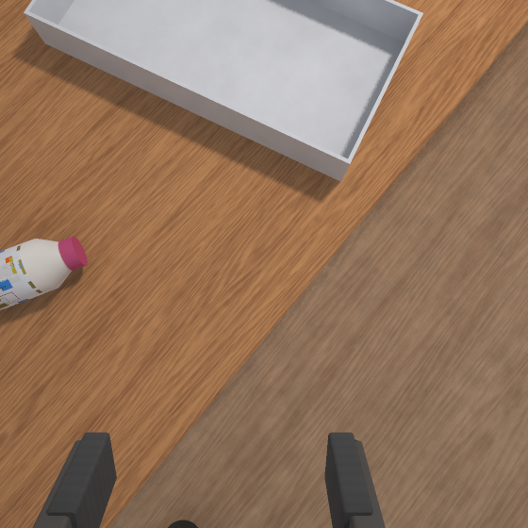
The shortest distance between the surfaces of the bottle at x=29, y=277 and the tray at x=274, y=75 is 175 mm.
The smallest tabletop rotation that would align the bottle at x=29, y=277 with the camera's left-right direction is 22°.
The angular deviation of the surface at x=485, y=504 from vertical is 90°.
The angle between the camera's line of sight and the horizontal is 79°.
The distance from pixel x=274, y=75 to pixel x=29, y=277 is 321 mm.
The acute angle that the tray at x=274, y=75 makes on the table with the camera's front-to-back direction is 67°.
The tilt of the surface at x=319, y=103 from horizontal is 0°.
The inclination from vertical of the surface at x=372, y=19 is 0°.
